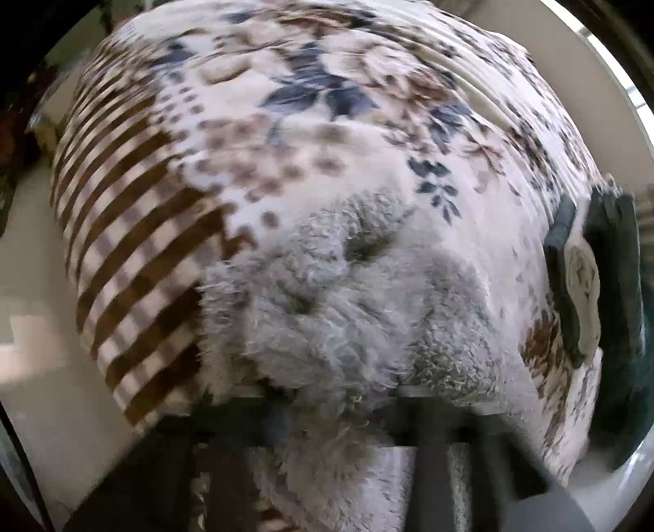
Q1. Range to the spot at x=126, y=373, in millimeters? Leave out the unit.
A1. 99

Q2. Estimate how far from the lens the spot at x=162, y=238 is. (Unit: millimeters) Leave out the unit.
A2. 115

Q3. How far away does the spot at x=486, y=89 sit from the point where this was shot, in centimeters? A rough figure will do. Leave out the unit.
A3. 27

